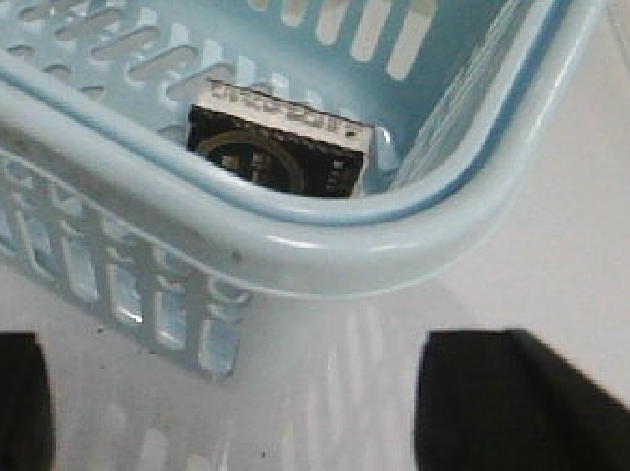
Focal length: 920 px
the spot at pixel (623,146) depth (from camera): 0.478 m
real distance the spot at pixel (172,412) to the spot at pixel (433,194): 0.194 m
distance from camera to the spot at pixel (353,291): 0.212 m
